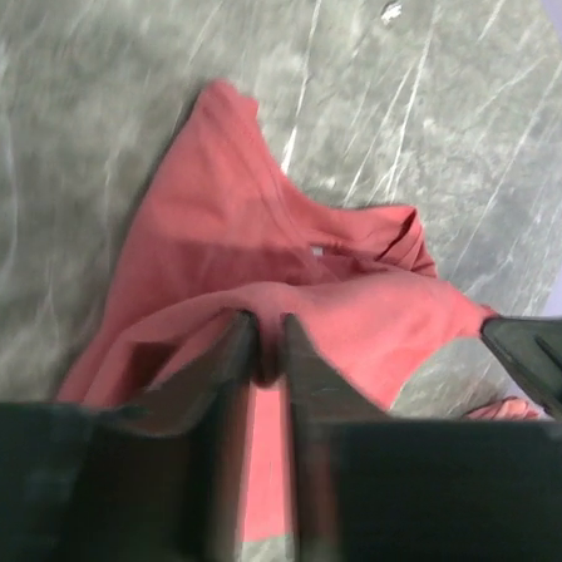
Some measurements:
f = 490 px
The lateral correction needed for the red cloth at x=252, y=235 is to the left.
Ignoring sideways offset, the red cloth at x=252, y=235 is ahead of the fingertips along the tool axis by 0.072 m.
